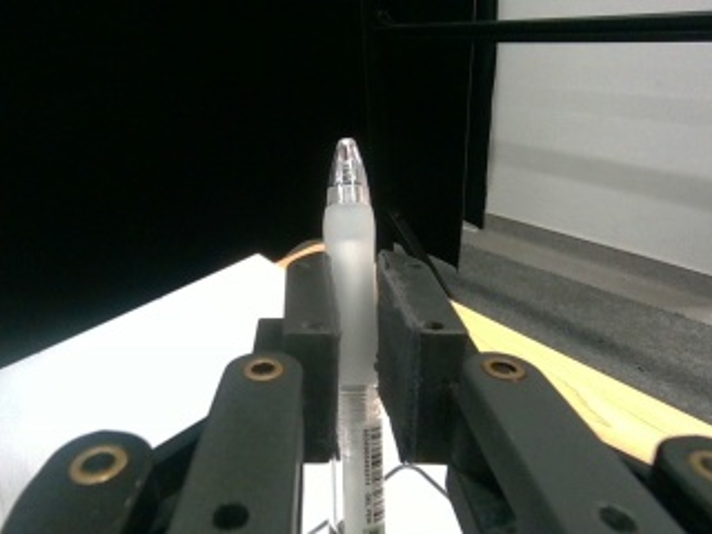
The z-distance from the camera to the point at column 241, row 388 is 66 millimetres.
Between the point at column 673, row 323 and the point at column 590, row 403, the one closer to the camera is the point at column 590, row 403.
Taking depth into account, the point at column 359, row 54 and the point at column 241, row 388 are 1249 millimetres apart.
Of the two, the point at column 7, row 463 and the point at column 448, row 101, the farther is the point at column 448, row 101.
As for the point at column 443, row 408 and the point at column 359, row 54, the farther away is the point at column 359, row 54.
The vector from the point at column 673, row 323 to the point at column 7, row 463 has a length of 1505 millimetres.
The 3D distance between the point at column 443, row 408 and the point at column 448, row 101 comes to 1228 millimetres.
